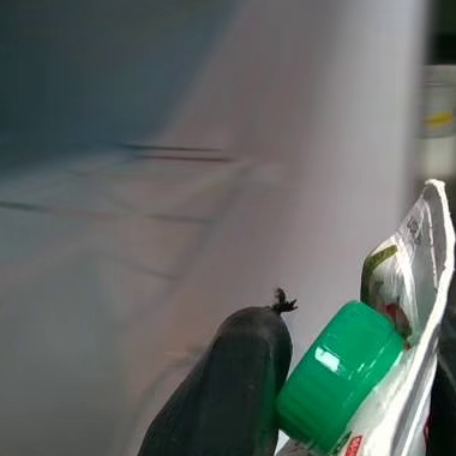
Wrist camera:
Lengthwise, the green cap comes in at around 1 inch.
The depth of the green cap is 3 inches.
